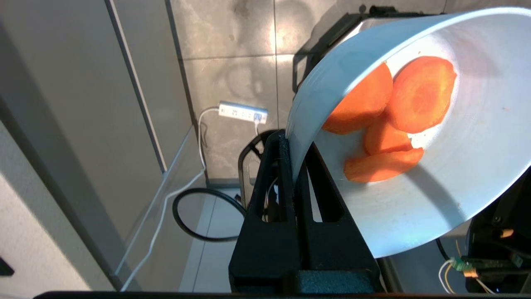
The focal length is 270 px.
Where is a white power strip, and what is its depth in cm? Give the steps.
Pixel: (233, 110)
Edges: (219, 107), (266, 117)
Size in the image = √((266 − 219)² + (117 − 107)²) = 48 px
Actual size ≈ 20.6 cm
Depth = focal length × actual size / size in the image = 270 × 20.6 / 48 = 115.9 cm
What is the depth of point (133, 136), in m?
0.651
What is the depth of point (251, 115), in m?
1.154
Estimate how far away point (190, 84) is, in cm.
111.7
